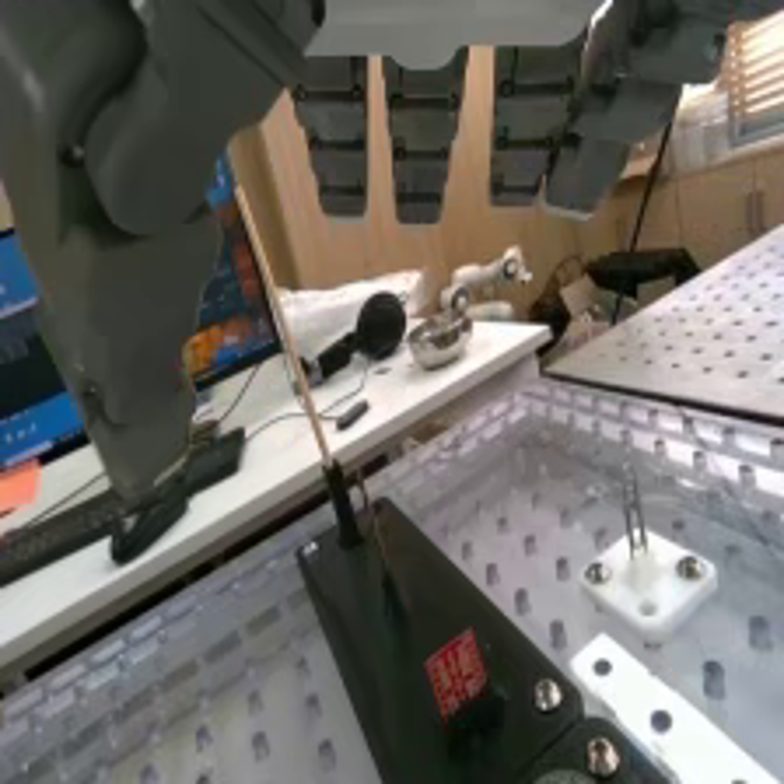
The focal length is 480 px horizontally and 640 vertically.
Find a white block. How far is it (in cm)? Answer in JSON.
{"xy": [652, 600], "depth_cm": 18.7}
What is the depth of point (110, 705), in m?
0.27
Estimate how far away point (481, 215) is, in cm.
297.4
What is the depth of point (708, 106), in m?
2.58
